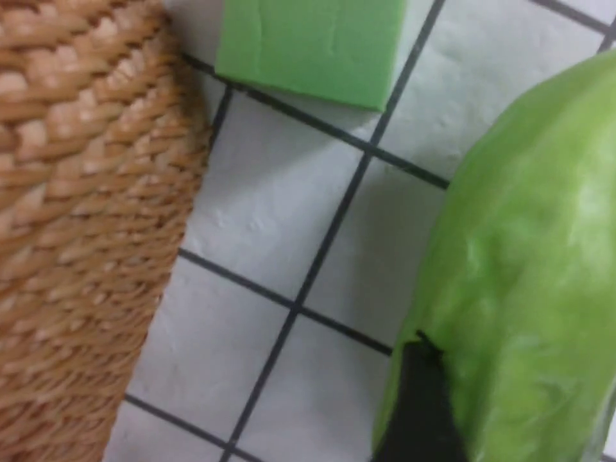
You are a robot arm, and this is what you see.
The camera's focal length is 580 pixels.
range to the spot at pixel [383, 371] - 3.8 inches
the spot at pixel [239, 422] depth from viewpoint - 6.4 inches
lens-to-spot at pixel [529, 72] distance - 5.4 inches
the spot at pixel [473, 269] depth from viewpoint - 3.8 inches
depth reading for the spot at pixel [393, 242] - 5.8 inches
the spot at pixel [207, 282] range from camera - 6.2 inches
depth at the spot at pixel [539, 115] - 3.9 inches
